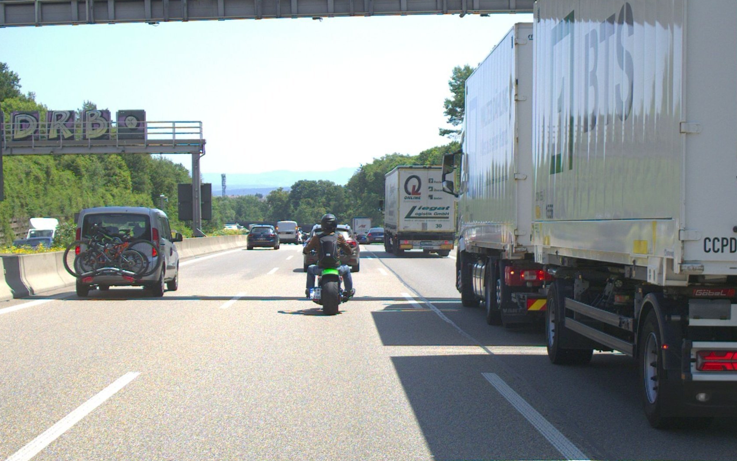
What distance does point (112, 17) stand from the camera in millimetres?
30586

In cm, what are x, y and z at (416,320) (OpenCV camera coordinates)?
(76, 141, 2356)

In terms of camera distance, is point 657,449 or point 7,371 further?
point 7,371

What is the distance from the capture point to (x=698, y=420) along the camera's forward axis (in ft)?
31.9

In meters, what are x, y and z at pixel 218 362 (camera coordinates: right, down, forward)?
(-1.64, 1.43, 16.22)

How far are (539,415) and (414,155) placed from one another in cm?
5280

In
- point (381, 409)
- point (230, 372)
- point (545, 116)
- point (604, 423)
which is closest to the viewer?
point (604, 423)

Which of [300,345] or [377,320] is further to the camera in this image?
[377,320]

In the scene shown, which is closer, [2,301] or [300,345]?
[300,345]

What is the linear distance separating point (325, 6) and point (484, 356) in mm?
14884

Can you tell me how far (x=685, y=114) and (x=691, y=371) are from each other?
1744mm

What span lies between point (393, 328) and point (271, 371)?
673 cm

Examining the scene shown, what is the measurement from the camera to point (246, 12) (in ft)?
101

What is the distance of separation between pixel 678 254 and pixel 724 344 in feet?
2.46

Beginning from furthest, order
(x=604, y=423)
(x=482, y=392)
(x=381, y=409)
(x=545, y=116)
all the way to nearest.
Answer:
1. (x=545, y=116)
2. (x=482, y=392)
3. (x=381, y=409)
4. (x=604, y=423)

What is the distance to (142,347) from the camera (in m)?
18.1

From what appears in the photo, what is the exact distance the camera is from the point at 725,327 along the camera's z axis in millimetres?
9268

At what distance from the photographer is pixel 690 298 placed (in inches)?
388

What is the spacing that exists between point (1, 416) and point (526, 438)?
13.5 feet

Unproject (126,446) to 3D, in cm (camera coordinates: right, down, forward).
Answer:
(-165, 146, 1013)

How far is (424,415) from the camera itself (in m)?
11.9

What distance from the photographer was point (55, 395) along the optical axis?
13.1 m

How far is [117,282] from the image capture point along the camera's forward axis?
28240 millimetres
